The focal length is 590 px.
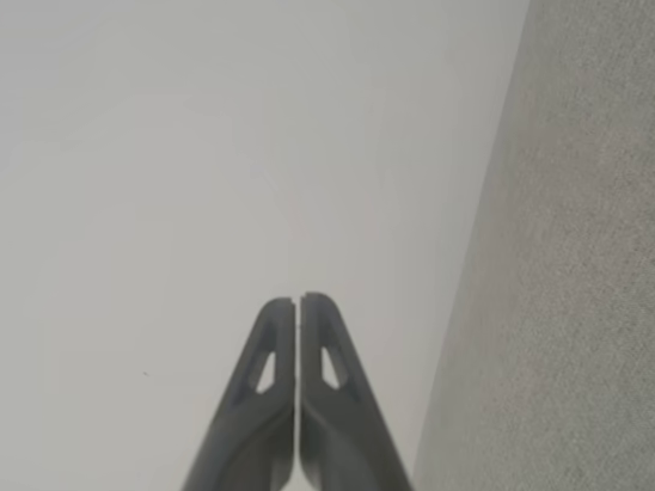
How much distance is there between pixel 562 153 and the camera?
285mm

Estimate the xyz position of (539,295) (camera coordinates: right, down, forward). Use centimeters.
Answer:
(10.7, 2.5, 30.6)

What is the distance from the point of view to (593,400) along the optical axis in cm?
25.1

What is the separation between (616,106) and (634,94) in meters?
0.013

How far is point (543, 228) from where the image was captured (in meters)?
0.305

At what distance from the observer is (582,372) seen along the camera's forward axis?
260 mm

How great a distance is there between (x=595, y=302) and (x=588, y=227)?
0.032 m

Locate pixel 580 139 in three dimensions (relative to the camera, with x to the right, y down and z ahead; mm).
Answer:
(113, -48, 268)

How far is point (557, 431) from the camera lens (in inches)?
11.15

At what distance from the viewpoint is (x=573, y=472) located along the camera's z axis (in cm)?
26.8

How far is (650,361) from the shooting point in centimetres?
21.4

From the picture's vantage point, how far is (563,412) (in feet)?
0.905

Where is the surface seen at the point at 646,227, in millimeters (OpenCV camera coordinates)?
(114, -7, 217)

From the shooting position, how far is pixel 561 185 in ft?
0.939
